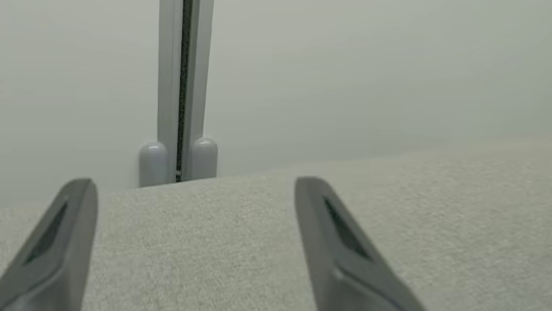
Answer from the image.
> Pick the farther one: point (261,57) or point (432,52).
point (432,52)
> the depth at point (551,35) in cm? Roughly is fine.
90 cm
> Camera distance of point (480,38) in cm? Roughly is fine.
83 cm
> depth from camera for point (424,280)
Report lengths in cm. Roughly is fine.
28 cm
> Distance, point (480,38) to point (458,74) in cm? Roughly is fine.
6 cm
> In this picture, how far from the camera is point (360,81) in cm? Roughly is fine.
77 cm
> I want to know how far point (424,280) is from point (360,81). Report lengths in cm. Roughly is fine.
53 cm
